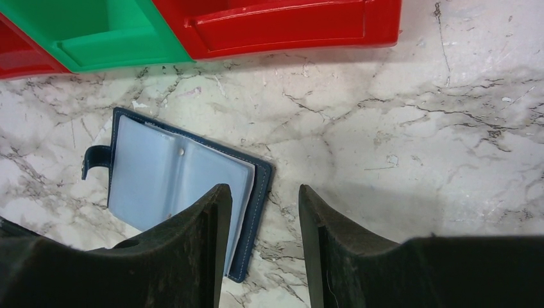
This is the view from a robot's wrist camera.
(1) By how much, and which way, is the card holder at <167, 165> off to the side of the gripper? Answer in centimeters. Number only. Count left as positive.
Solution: 8.0
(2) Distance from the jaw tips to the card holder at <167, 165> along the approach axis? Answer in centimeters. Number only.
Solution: 5.6
